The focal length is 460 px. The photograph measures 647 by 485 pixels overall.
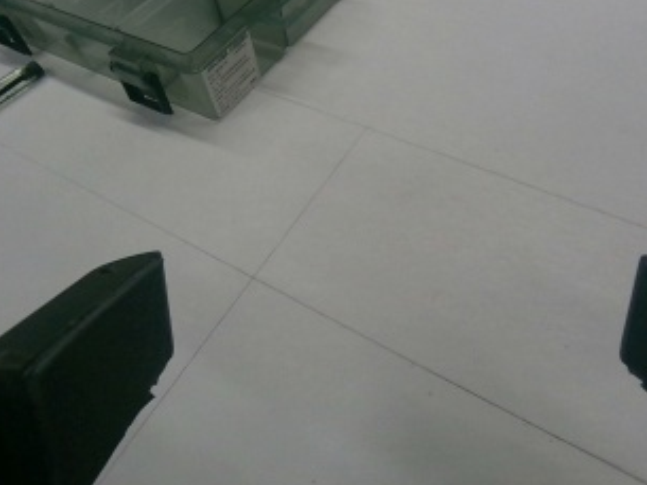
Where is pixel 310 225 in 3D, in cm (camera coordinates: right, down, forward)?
(-0.5, -0.7, 19.8)

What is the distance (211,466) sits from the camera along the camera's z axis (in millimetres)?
153

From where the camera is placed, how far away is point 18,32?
0.906 ft

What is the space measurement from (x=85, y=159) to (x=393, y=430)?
19.6 cm

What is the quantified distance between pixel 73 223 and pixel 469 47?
8.60 inches

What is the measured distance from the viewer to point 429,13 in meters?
0.27

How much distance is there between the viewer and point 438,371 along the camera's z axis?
159 mm

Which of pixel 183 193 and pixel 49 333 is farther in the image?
pixel 183 193

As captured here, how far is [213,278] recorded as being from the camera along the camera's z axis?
0.19 m

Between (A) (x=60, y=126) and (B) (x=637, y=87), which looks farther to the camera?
(A) (x=60, y=126)

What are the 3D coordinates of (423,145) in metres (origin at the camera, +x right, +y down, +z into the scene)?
(0.047, -0.046, 0.213)

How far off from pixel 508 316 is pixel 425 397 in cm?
4.3

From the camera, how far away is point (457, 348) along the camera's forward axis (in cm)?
16.2

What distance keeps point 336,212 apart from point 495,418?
10.2 cm

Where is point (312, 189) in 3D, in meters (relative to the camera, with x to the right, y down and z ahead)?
(-0.004, -0.024, 0.208)

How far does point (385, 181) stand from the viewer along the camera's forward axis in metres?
0.20

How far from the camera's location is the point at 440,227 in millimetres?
189

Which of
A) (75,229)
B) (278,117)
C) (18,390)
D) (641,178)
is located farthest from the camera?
(278,117)

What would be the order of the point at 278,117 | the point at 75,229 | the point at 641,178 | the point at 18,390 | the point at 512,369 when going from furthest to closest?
the point at 278,117 → the point at 75,229 → the point at 641,178 → the point at 512,369 → the point at 18,390

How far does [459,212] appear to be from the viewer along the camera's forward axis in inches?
7.53

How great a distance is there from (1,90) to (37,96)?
18mm

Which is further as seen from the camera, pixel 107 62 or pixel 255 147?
pixel 107 62
